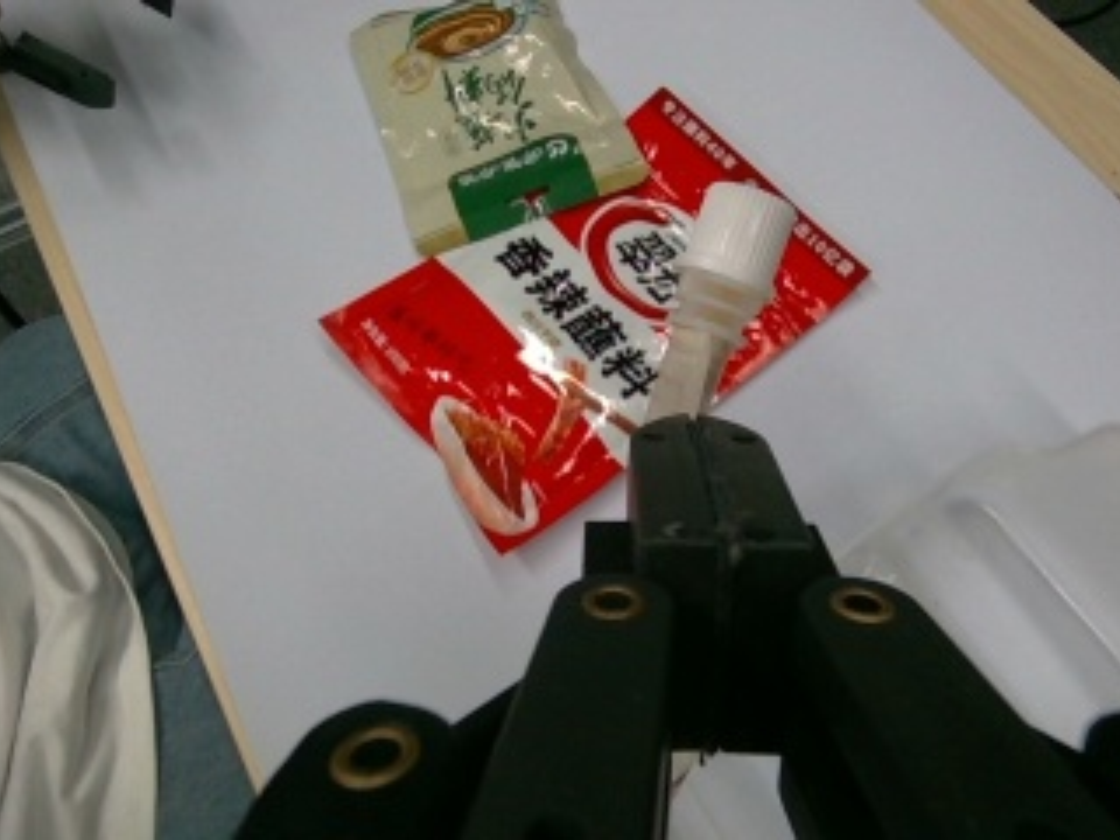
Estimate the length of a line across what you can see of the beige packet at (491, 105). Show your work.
True size ≈ 12.4 cm
Opposite edges: (383, 142), (589, 73)
Apparent size = √((589 - 383)² + (142 - 73)²) = 217 px
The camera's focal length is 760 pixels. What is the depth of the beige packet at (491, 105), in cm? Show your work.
Distance = focal length × true size / apparent size = 760 × 12.4 / 217 = 43.4 cm
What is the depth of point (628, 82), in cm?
44.2
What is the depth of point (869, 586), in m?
0.07
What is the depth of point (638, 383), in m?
0.36
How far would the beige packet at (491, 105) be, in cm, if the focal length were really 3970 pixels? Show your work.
Distance = focal length × true size / apparent size = 3970 × 12.4 / 217 = 226.9 cm
